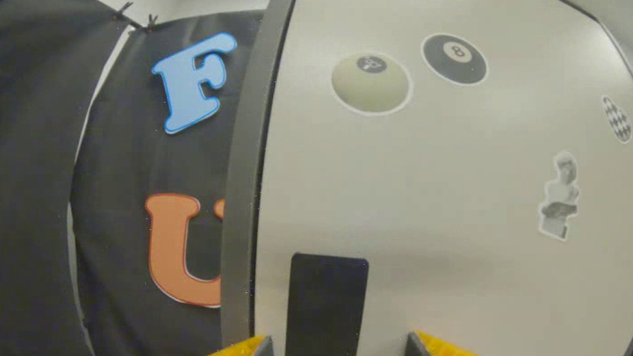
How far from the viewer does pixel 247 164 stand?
0.508 ft

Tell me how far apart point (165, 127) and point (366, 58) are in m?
0.834

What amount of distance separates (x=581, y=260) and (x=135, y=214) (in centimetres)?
96.9

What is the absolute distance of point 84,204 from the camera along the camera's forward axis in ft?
2.533

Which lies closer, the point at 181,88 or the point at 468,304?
the point at 468,304

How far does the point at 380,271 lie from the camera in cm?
14.3

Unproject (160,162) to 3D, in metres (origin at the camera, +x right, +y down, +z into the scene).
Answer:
(-0.463, -0.071, 0.802)

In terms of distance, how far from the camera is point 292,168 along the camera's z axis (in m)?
0.154

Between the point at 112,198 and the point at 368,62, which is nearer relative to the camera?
the point at 368,62

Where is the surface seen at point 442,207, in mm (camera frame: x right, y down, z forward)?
(68, 17, 149)

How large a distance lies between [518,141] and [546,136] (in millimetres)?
30

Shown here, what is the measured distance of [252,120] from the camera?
160mm

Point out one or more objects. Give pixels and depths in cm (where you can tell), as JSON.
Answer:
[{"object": "figure sticker", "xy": [559, 196], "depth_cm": 14.9}, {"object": "shoe cabinet door", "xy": [463, 235], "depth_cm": 14.6}, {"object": "dark upright handle", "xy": [324, 352], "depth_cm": 13.2}, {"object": "small checkered sticker", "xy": [616, 118]}]

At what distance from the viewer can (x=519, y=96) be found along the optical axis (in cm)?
16.2

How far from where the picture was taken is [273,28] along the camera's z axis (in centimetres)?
17.3

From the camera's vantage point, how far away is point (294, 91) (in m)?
0.163

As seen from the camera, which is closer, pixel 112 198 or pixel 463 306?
pixel 463 306

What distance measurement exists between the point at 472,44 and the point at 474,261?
0.169 metres
